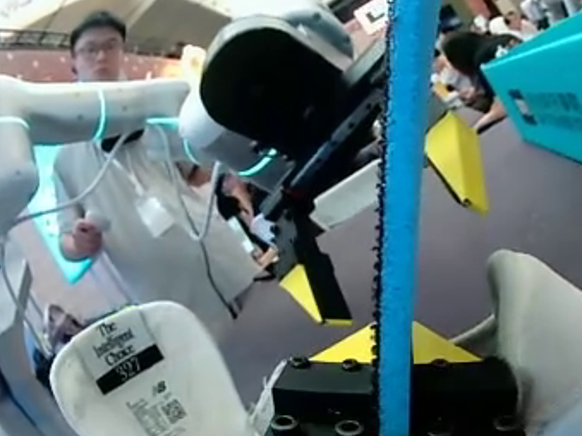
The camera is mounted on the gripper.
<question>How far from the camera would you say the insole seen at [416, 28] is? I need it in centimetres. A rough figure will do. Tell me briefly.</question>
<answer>From the lens, the insole seen at [416, 28] is about 5 cm away.</answer>
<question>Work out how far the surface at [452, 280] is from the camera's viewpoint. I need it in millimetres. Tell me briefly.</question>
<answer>Measured from the camera, the surface at [452, 280] is 316 mm away.</answer>
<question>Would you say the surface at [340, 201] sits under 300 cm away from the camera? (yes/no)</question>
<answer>yes</answer>
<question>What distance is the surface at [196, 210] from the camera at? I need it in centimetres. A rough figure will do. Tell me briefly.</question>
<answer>In this image, the depth of the surface at [196, 210] is roughly 101 cm.</answer>
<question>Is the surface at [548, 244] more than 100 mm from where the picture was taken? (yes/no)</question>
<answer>yes</answer>
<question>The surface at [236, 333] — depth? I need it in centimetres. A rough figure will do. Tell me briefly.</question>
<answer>The estimated depth of the surface at [236, 333] from the camera is 64 cm.</answer>
